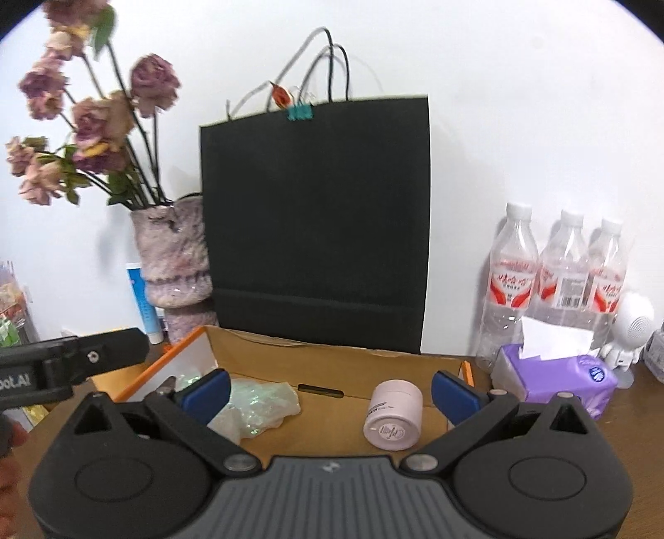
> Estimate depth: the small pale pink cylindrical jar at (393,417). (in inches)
The estimated depth of the small pale pink cylindrical jar at (393,417) from the camera is 10.5in.
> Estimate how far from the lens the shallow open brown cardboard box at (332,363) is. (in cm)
Looking through the camera, the shallow open brown cardboard box at (332,363) is about 35.2cm away.
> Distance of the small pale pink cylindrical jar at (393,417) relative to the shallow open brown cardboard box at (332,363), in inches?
Going straight from the shallow open brown cardboard box at (332,363) to the small pale pink cylindrical jar at (393,417) covers 4.3in.
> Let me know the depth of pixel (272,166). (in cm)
Looking through the camera, pixel (272,166) is about 29.0cm away.
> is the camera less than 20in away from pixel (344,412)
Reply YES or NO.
YES
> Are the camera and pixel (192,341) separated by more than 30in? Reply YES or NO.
NO
